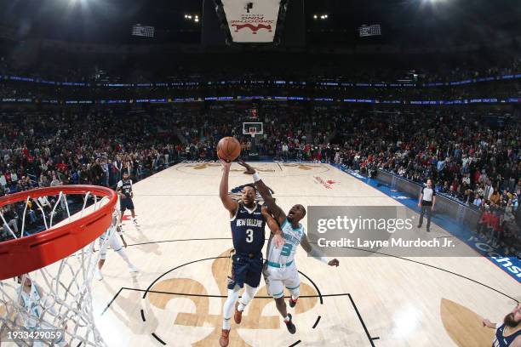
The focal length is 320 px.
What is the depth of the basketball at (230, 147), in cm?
359.4
